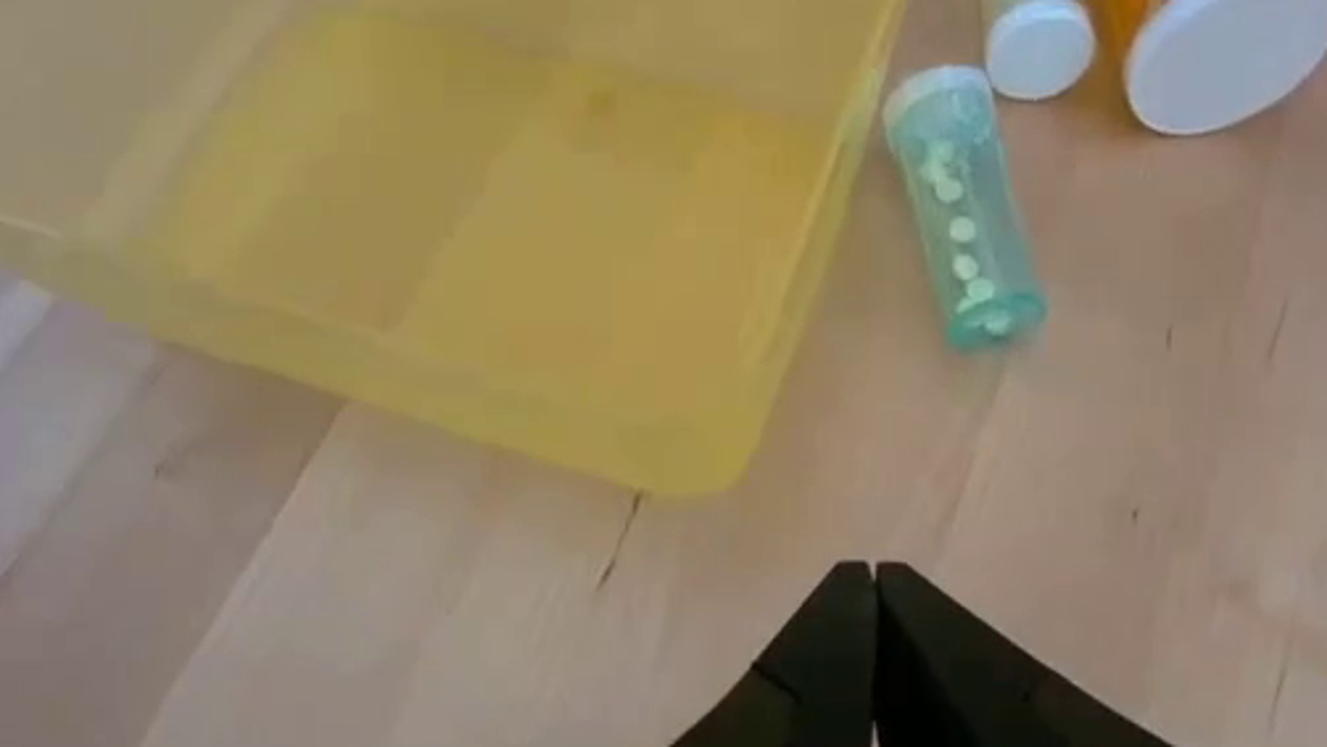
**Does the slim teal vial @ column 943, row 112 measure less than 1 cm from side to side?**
no

